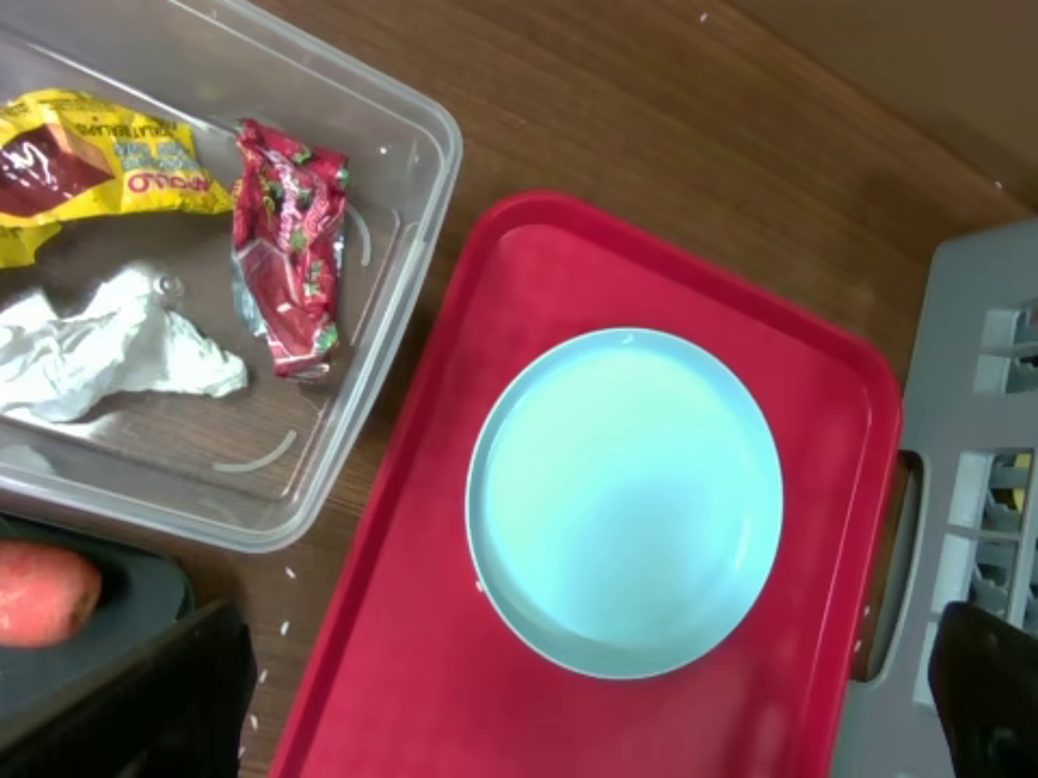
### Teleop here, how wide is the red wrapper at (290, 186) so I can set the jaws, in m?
Around 0.044 meters.

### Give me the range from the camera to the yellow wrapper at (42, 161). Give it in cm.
Around 26.7 centimeters.

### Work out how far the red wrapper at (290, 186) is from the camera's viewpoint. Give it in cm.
Around 32.9 centimeters.

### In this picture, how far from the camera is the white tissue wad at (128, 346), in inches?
Around 11.8 inches.

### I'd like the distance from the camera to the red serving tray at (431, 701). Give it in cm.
Around 34.4 centimeters.

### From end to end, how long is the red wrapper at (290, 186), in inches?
Around 4.3 inches.

